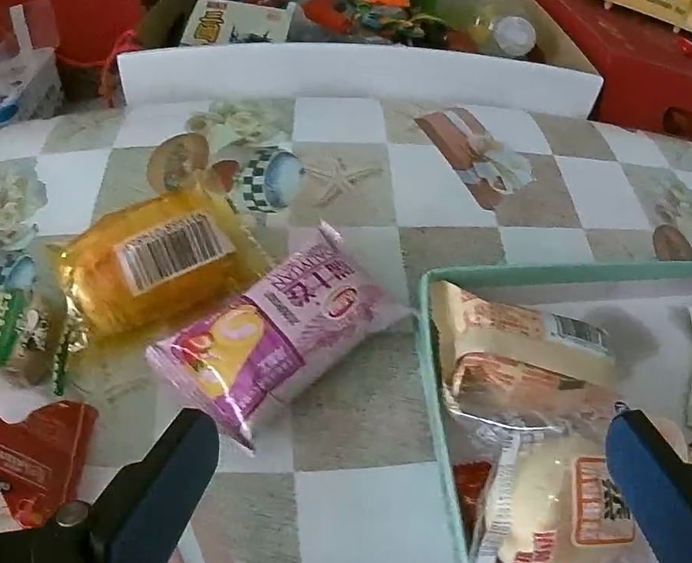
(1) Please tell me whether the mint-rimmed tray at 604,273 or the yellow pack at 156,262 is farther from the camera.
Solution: The mint-rimmed tray
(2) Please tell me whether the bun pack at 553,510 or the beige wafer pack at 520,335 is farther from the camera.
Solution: The beige wafer pack
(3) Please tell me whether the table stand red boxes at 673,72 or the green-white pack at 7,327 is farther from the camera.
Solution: The table stand red boxes
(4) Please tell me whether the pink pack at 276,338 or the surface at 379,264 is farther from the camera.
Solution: The surface at 379,264
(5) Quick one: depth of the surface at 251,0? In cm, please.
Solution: 44 cm
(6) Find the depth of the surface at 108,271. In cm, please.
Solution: 19 cm
